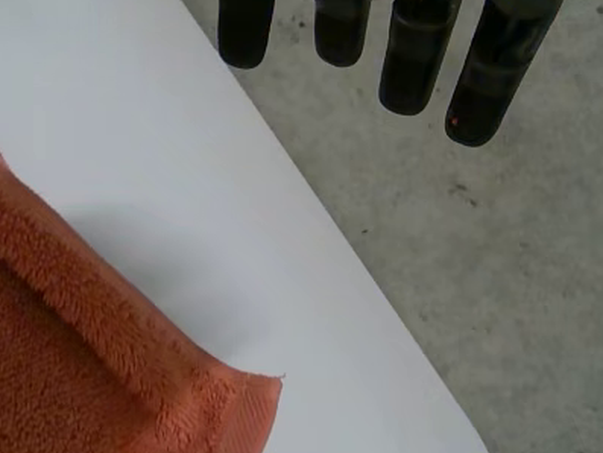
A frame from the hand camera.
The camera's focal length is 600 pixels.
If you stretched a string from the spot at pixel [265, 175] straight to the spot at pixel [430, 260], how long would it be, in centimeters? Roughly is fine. Just about 18 centimeters.
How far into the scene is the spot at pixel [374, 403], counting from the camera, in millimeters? 395 millimeters or so.
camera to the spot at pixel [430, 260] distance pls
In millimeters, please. I'd say 560 millimeters.
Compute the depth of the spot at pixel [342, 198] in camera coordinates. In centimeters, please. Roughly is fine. 57 centimeters.
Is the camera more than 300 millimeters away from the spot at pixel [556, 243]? Yes.
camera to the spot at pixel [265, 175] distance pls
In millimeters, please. Roughly 482 millimeters from the viewpoint.
